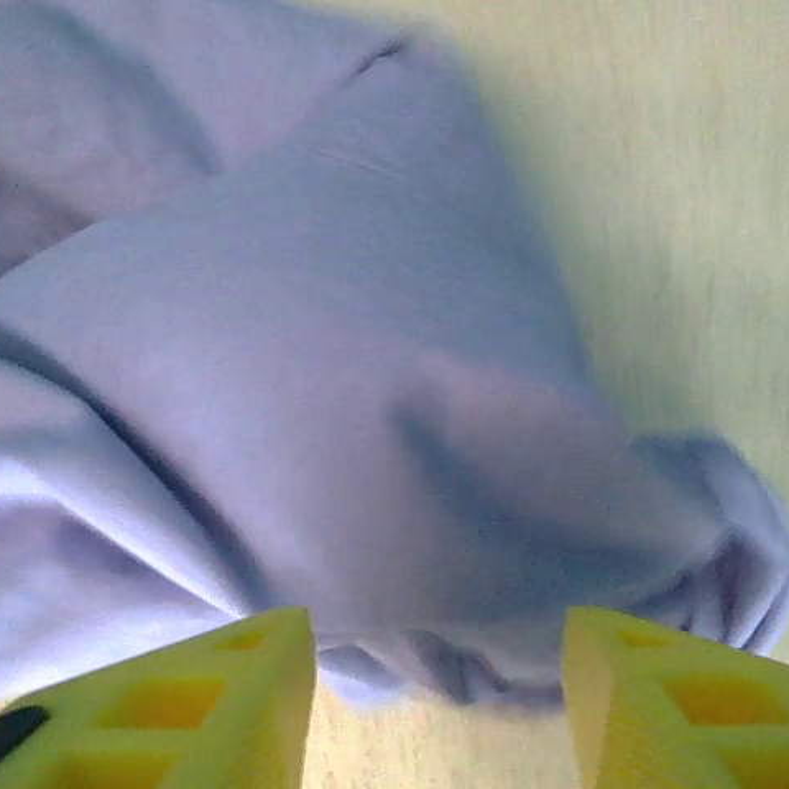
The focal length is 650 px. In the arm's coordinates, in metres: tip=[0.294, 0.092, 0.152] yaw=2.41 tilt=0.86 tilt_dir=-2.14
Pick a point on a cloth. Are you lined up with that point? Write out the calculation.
Cloth: at (332, 303)
Spot straight below the gripper: (516, 651)
Offset right in the image ≈ -0.054 m
Offset up in the image ≈ 0.114 m
Image right, in the arm's axes = (cos(yaw), sin(yaw)) = (cos(2.41), sin(2.41)) = (-0.744, 0.668)
Image up, in the arm's axes = (-sin(yaw), cos(yaw)) = (-0.668, -0.744)
Move = offset right * image right + offset up * image up = -0.054 * (-0.744, 0.668) + 0.114 * (-0.668, -0.744) = (-0.036, -0.121) m
Target = tip + move = (0.294, 0.092) + (-0.036, -0.121) = (0.258, -0.029) m
Distance to move = sqrt((-0.036)^2 + (-0.121)^2) = 0.126 m
Lined up (within 0.02 m)? 0.126 >= 0.02, so no
